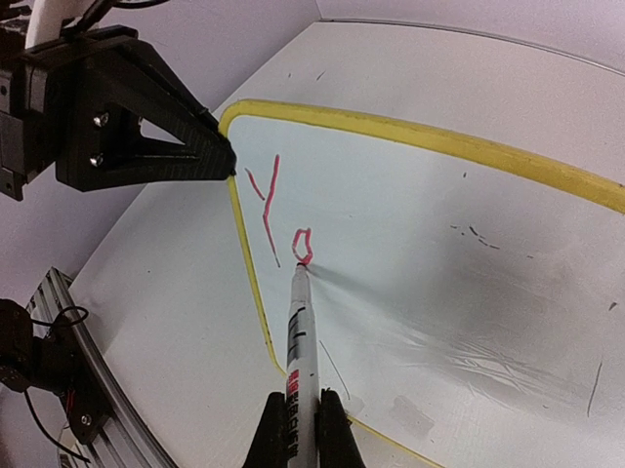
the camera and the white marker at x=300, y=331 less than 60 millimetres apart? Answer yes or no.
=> no
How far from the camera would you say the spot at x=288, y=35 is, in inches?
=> Roughly 24.4 inches.
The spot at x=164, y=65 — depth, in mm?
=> 140 millimetres from the camera.
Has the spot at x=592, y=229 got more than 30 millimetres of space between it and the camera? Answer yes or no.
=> yes
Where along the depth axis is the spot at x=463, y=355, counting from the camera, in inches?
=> About 4.8 inches from the camera.
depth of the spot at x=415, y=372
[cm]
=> The depth is 14.8 centimetres.
